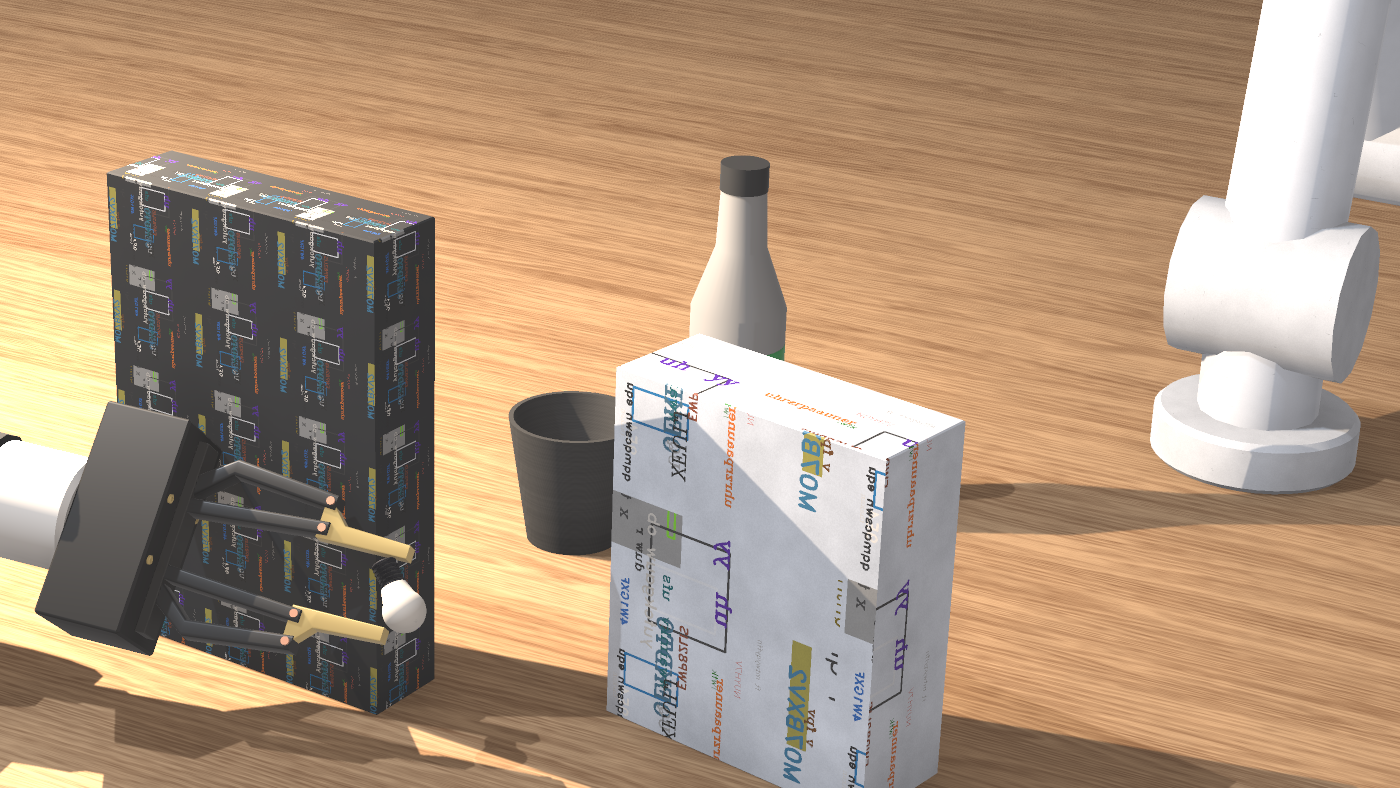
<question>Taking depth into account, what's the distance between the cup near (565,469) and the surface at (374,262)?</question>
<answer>~1.0 ft</answer>
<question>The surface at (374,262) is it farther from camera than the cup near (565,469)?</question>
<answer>Nope</answer>
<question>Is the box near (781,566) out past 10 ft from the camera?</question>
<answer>Nope</answer>
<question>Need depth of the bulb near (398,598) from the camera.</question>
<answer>~4.7 ft</answer>
